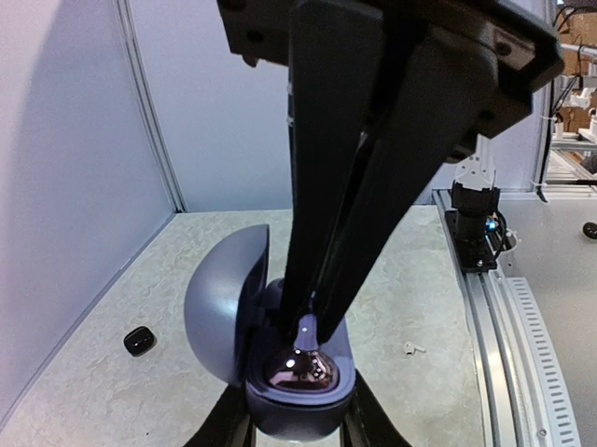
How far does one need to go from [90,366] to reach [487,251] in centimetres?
73.6

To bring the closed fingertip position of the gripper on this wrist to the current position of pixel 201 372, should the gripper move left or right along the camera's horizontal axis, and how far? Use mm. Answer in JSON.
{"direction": "left", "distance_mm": 138}

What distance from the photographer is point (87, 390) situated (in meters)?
0.387

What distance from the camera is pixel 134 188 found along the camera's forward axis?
0.770 meters

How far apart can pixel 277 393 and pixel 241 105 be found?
764 mm

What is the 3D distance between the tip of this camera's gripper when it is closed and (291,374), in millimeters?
29

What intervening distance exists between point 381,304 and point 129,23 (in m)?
0.908

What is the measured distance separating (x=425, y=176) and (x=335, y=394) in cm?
5.3

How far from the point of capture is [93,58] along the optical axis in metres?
0.589

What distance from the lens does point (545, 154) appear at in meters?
0.604

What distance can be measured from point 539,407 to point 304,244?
41.7 centimetres

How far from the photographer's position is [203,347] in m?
0.066

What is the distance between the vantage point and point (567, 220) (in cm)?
54.2

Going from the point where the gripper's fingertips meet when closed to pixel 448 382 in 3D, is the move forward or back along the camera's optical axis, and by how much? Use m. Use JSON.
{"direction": "forward", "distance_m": 0.242}

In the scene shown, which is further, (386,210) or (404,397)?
(404,397)

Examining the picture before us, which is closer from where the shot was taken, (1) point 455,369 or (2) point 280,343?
(2) point 280,343

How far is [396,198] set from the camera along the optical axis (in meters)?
0.064

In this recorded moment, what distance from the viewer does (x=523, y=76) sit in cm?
7.1

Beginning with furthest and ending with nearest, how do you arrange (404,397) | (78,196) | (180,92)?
(180,92) → (78,196) → (404,397)

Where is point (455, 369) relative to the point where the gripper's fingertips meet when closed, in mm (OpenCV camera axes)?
(208, 143, 254)

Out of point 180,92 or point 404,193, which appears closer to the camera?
point 404,193

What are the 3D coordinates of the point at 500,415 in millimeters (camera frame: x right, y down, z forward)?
(243, 233, 273)

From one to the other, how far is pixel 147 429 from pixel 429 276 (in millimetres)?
501

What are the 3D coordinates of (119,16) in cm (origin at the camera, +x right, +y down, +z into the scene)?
(-47.6, -55.1, 64.5)

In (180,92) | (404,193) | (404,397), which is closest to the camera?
(404,193)

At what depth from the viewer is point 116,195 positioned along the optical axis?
0.701 metres

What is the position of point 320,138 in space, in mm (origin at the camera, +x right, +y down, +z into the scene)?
(5, -16, 61)
